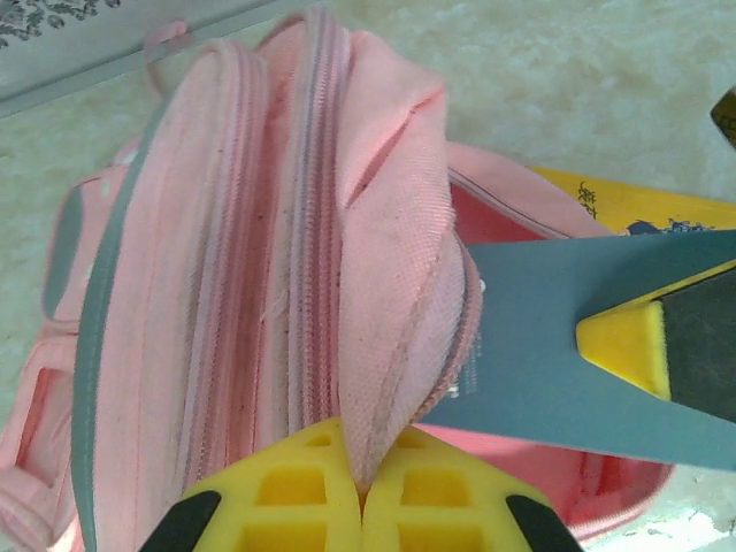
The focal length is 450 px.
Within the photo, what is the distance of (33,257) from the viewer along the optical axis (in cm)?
43.4

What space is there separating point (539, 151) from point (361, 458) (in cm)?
42.2

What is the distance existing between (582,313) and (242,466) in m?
0.146

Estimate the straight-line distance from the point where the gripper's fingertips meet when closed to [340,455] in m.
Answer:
0.020

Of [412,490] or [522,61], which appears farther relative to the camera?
[522,61]

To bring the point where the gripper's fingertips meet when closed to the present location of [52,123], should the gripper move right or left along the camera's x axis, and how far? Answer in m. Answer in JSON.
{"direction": "left", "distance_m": 0.325}

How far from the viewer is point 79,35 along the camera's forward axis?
1.538 feet

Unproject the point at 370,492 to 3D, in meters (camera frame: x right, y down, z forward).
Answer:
(0.001, 0.030, 0.064)

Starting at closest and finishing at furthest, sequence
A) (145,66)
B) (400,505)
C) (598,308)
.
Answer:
(400,505), (598,308), (145,66)

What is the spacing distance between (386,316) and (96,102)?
52.5 cm

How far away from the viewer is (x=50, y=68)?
0.488m

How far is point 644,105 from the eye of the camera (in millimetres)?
432

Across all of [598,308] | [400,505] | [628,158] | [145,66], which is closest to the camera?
[400,505]

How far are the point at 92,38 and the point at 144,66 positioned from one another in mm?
59

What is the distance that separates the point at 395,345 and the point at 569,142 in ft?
1.408

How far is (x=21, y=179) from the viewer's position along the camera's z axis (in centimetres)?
45.6

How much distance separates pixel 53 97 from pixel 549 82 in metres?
0.518

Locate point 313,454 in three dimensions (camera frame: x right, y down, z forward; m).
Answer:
(-0.008, 0.029, 0.075)

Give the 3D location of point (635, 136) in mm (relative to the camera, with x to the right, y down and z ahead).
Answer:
(261, -136, 425)

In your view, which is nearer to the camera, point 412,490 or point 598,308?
point 412,490

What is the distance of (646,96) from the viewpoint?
43.5cm

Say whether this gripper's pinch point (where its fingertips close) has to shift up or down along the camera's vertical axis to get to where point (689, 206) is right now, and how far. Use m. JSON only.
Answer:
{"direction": "up", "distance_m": 0.098}

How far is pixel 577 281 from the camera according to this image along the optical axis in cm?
17.4

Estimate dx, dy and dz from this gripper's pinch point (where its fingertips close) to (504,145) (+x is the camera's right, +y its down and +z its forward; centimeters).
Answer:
(13.7, -16.3, 33.8)

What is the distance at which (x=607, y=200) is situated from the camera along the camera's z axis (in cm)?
39.7

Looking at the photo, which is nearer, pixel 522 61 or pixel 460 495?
pixel 460 495

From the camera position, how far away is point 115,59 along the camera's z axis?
0.491 meters
